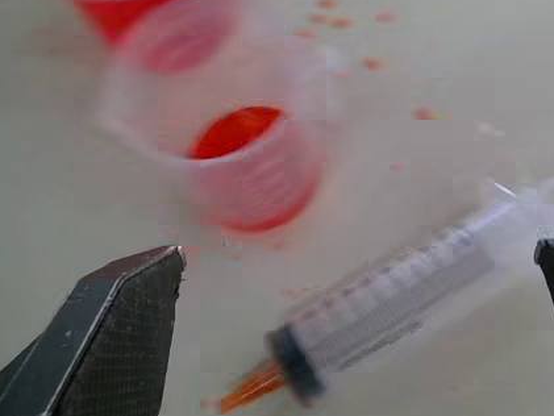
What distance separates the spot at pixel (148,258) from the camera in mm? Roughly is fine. approx. 91 mm
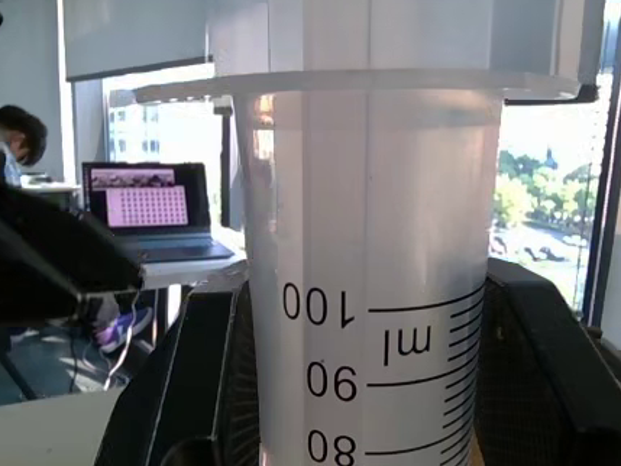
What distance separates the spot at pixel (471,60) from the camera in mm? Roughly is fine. approx. 69 mm
